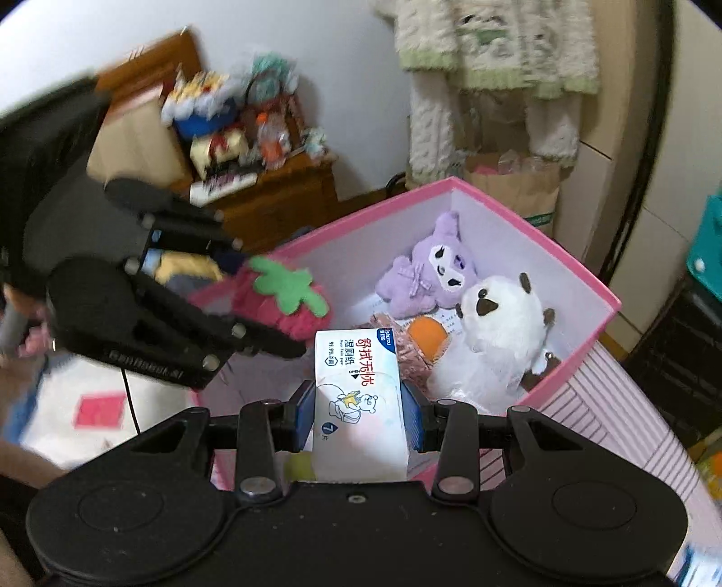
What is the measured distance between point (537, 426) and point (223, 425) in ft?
0.304

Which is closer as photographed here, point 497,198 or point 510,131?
point 497,198

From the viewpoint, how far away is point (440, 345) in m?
0.270

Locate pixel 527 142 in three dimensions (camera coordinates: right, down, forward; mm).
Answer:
(575, -566, 916)

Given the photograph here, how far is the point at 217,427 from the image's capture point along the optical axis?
8.8 centimetres

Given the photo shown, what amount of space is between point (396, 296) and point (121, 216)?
0.247 metres

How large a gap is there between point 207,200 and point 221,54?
1.801 ft

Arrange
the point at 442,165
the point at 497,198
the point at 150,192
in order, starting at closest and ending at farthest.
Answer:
1. the point at 150,192
2. the point at 442,165
3. the point at 497,198

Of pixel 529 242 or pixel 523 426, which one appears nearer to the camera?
pixel 523 426

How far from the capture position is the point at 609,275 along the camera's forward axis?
82.7cm

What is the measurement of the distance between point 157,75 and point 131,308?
1.127 metres

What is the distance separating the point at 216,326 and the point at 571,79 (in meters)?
0.944

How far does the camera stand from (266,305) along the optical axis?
17.4 cm

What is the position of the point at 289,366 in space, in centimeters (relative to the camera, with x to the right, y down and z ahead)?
(-6.1, 5.1, 30.5)

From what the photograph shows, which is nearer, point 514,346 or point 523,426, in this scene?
point 523,426

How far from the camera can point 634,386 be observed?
237 mm

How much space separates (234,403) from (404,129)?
1347 mm

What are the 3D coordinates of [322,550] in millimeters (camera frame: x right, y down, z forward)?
(-5, 39, 45)

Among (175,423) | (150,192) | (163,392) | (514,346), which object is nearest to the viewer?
(175,423)

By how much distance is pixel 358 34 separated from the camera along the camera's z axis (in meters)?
0.916

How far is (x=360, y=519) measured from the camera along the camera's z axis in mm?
52

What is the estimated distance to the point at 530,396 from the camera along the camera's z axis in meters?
0.165

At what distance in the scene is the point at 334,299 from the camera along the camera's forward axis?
33.0 centimetres
